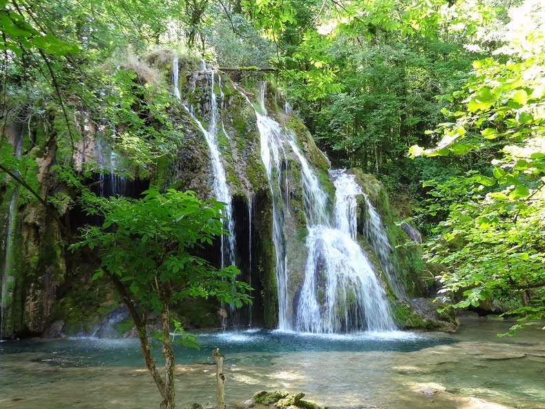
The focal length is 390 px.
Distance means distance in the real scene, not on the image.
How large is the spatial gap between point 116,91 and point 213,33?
13.1 meters

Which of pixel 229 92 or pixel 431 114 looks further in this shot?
pixel 431 114

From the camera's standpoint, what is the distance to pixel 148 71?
12.5 m

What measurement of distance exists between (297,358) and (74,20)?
6.17m

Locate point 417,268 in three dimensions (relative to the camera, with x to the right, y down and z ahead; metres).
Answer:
(4.89, 2.15, 12.90)

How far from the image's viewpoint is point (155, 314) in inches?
434

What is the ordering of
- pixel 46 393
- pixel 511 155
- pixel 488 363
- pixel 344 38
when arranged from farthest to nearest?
pixel 344 38
pixel 488 363
pixel 46 393
pixel 511 155

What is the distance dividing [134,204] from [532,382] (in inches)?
232

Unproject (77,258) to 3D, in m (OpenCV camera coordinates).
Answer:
(-5.37, 1.47, 10.75)

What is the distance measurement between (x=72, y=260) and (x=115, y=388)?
6.69m

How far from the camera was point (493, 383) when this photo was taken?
533 cm

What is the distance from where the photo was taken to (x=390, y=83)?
18.4m

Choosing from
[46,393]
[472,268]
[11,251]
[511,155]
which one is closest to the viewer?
[511,155]

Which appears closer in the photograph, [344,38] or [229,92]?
[229,92]

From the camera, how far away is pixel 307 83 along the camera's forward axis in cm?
430

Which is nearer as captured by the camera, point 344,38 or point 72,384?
point 72,384

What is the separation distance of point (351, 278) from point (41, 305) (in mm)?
8062

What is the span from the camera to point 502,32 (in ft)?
44.8

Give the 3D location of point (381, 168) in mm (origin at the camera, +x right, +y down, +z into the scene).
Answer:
(5461, -1777, 19196)

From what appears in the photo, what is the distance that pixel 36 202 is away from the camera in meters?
9.23

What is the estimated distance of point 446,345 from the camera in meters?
8.13

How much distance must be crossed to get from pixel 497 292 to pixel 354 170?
38.9ft

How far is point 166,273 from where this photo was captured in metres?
2.37
